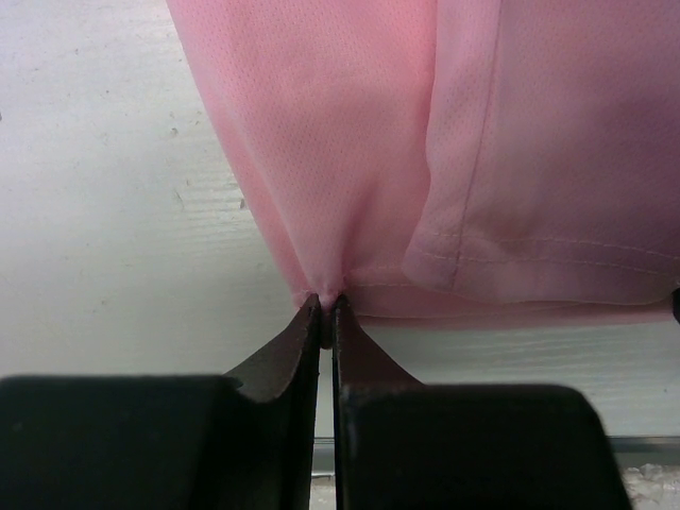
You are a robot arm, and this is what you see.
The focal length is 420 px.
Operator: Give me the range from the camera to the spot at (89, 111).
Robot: 13.8 cm
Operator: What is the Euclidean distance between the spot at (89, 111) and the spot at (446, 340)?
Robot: 14.8 cm
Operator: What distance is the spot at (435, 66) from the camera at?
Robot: 11.6 cm
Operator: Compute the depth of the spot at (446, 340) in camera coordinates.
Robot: 15.4 cm
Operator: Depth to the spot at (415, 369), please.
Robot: 16.0 cm
